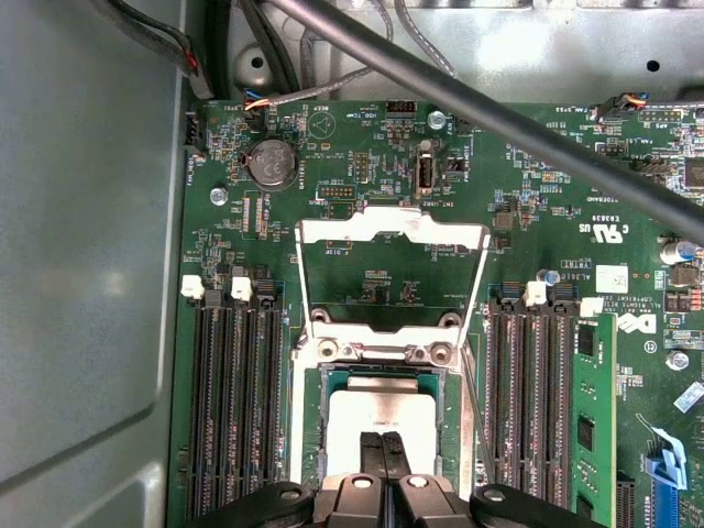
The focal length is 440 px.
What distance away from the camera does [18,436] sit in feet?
0.362

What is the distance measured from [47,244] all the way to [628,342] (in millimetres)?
211

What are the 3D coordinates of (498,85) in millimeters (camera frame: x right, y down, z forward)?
(69, -87, 204)

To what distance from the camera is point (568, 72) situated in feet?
0.662

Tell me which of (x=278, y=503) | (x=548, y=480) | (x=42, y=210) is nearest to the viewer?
(x=278, y=503)

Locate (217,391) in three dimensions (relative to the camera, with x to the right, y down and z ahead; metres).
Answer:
(-0.058, 0.052, 0.185)

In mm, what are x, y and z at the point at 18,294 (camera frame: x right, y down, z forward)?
(-85, 6, 109)

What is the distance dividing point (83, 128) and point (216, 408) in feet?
0.388

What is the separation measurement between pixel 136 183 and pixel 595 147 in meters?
0.187

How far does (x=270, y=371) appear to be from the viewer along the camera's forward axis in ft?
0.603

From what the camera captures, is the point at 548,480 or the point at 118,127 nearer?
the point at 118,127

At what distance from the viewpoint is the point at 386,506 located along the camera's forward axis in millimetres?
105

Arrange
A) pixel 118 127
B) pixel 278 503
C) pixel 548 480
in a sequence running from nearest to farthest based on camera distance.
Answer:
1. pixel 278 503
2. pixel 118 127
3. pixel 548 480

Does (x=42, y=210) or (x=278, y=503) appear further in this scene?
(x=42, y=210)

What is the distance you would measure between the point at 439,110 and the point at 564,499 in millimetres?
169

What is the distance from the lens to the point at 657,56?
0.654ft

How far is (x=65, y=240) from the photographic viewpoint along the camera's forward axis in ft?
0.411

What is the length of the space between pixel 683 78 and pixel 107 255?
10.01 inches

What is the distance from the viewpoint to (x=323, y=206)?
190 mm

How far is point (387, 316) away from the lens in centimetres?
18.5

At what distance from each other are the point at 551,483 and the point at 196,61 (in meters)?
0.226

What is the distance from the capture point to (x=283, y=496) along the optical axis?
0.095 metres

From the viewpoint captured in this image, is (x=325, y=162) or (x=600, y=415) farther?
(x=325, y=162)
